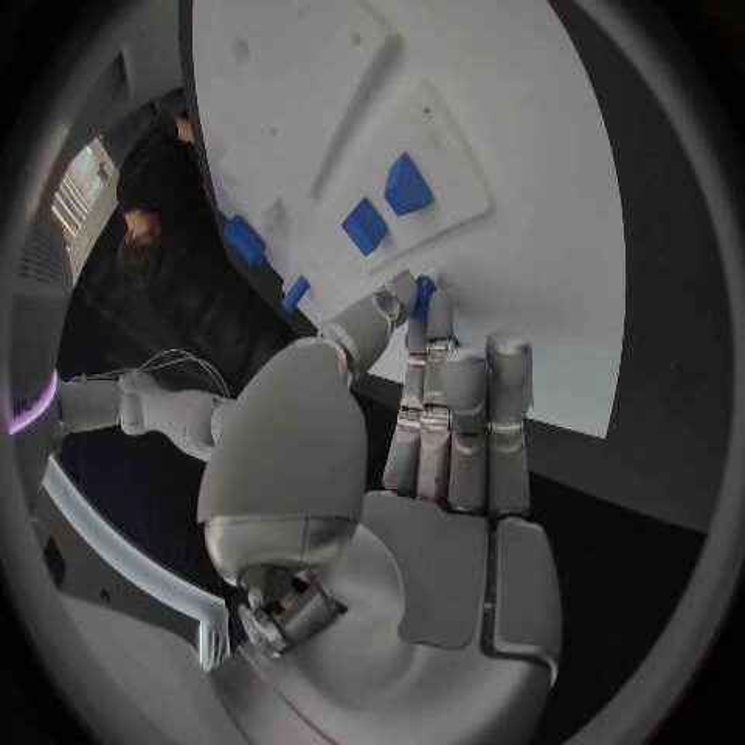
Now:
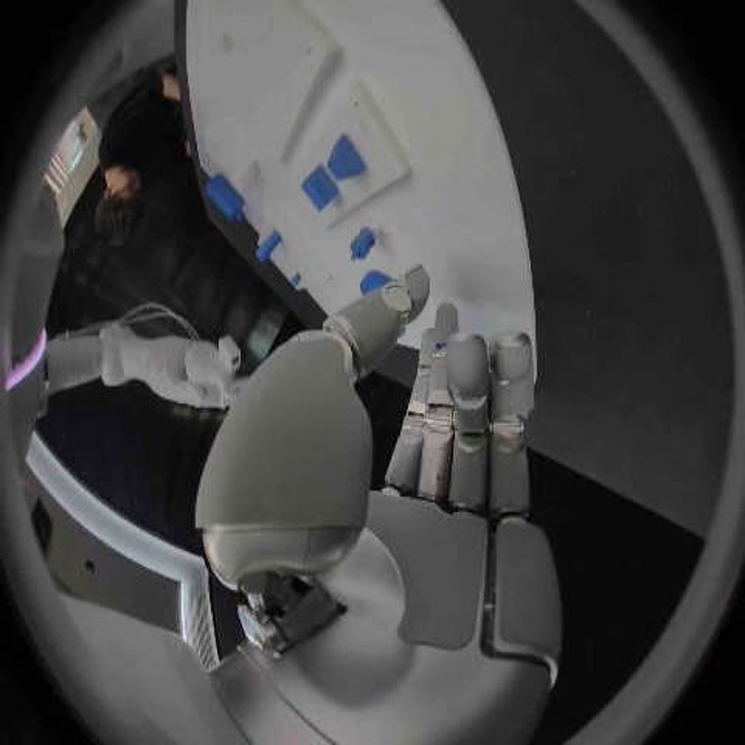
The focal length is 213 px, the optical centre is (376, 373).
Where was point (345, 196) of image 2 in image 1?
[395, 236]
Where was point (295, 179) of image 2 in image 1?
[331, 217]
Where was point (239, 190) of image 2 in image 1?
[260, 232]
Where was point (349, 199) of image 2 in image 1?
[402, 240]
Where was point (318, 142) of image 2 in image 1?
[364, 167]
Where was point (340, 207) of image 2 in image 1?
[390, 249]
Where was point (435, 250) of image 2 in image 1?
[512, 302]
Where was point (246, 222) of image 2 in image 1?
[269, 268]
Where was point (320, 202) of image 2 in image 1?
[368, 244]
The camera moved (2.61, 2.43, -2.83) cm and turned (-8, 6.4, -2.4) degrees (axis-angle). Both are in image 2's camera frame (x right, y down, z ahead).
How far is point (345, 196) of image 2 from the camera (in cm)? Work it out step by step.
Same point in image 1: (395, 236)
Lens distortion: too large to triangulate
Depth ~ 13.2 cm
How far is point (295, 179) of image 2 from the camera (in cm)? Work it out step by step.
Same point in image 1: (331, 217)
Lens distortion: too large to triangulate
Depth ~ 15.1 cm
